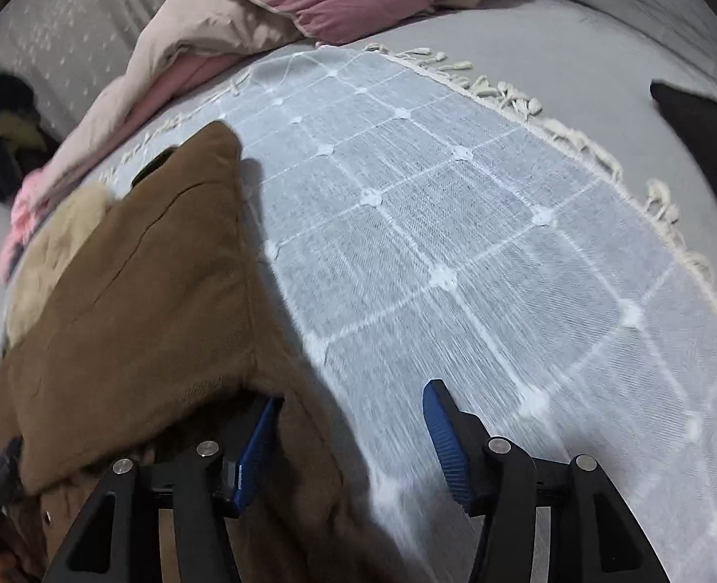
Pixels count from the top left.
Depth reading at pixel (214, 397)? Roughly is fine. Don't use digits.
one hundred nine millimetres
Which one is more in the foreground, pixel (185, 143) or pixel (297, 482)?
pixel (297, 482)
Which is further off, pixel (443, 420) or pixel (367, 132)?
pixel (367, 132)
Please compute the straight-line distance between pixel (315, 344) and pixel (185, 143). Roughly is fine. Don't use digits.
one hundred eighty-five millimetres
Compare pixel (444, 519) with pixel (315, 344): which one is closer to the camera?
pixel (444, 519)
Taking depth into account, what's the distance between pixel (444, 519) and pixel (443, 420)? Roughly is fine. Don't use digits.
forty-six millimetres
